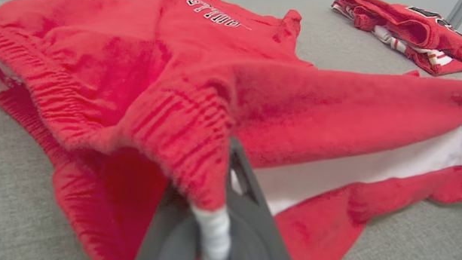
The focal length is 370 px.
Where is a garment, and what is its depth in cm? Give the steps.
Position in the image: (411, 29)
Opposite edges: (402, 52), (428, 11)
Size in pixels = sqrt((428 - 402)^2 + (52 - 11)^2) = 49 px
Real size ≈ 5.8 cm
Depth = focal length * real size / size in pixels = 370 * 5.8 / 49 = 43.8 cm
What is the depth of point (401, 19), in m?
0.472
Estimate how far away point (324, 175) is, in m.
0.189
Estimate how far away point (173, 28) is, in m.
0.284
